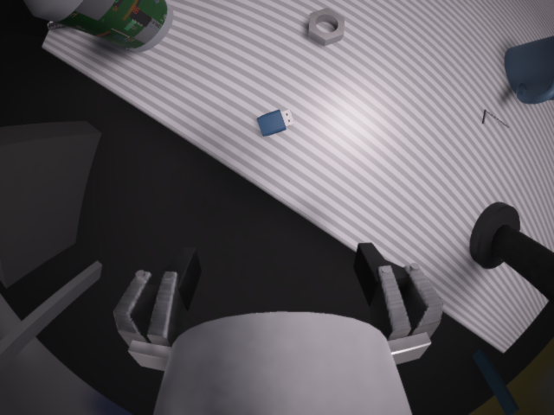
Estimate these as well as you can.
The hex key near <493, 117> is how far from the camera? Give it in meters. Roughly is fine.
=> ~0.19 meters
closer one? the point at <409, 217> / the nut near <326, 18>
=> the nut near <326, 18>
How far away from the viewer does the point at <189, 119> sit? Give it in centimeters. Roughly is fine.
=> ~22 centimeters
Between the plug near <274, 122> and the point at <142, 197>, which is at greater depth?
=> the point at <142, 197>
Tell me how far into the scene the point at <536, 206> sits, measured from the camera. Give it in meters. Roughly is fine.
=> ~0.21 meters
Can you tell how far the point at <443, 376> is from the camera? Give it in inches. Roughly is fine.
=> ~54 inches
